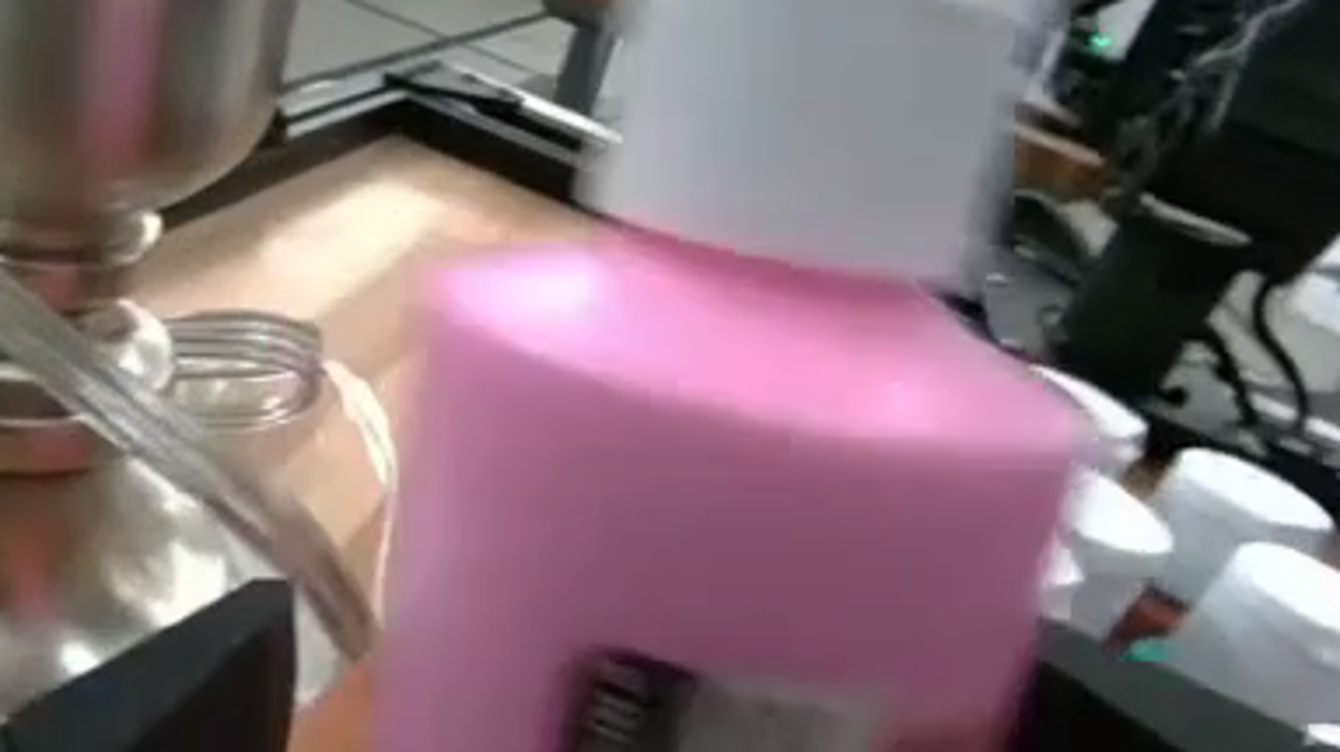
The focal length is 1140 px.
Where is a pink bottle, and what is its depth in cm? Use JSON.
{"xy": [739, 466], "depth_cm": 6.8}
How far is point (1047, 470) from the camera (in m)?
0.072
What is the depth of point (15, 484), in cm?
15.1
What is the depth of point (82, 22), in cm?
11.7
